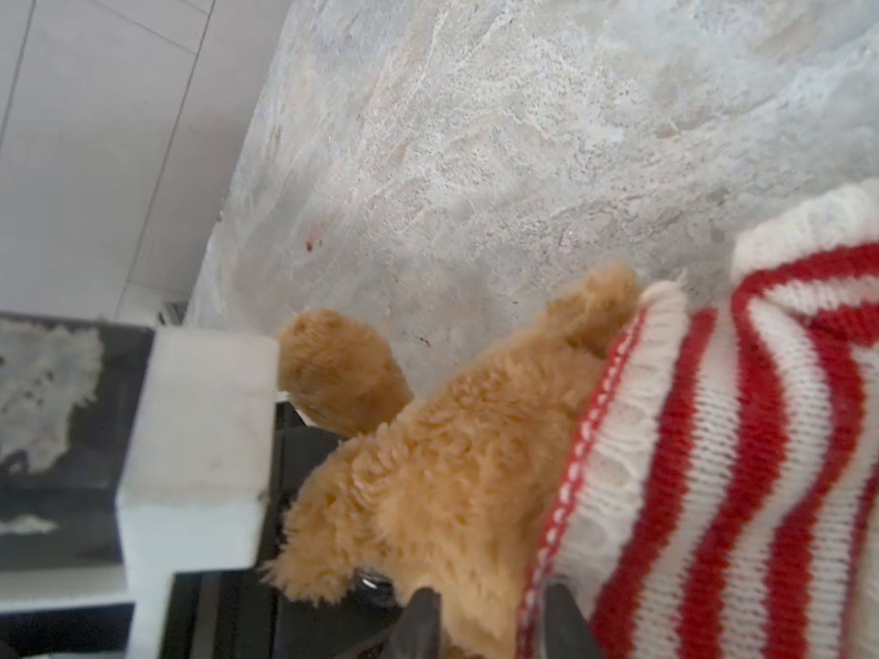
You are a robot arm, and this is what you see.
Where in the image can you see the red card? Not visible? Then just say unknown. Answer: unknown
